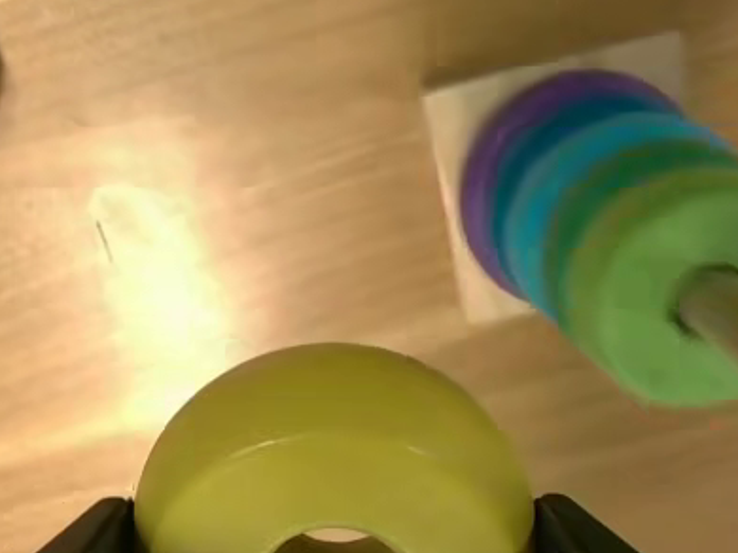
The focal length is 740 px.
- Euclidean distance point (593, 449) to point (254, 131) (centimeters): 18.8
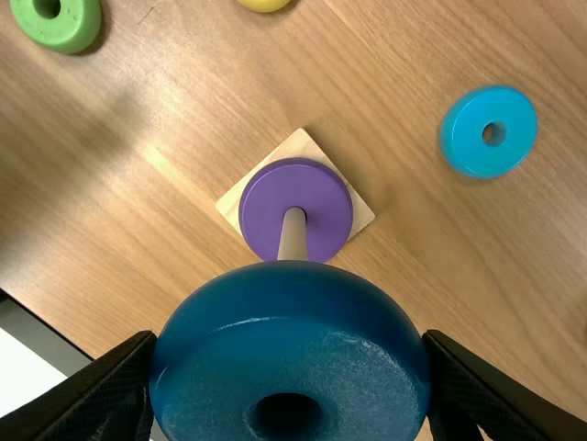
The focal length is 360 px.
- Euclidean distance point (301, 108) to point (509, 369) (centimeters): 28.8
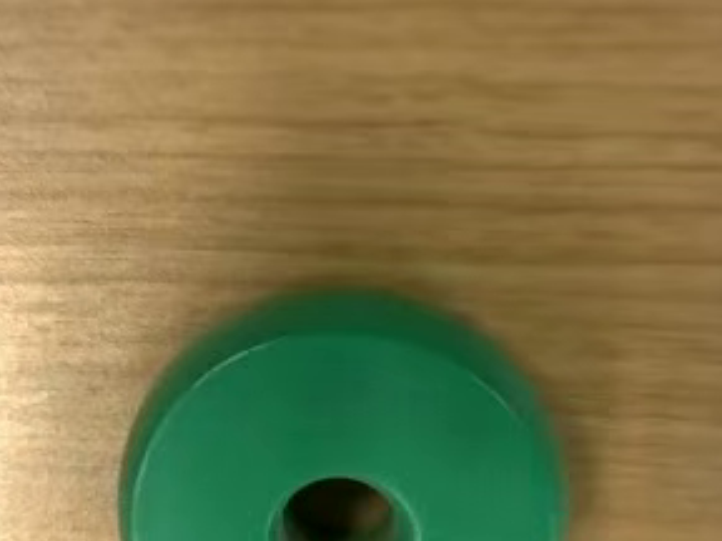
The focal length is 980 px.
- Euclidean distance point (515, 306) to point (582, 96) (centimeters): 2.9
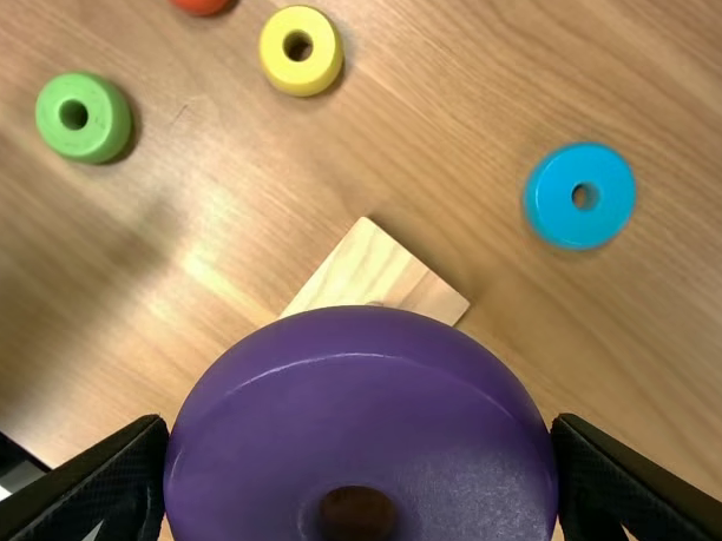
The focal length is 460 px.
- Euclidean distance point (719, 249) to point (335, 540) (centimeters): 30.8
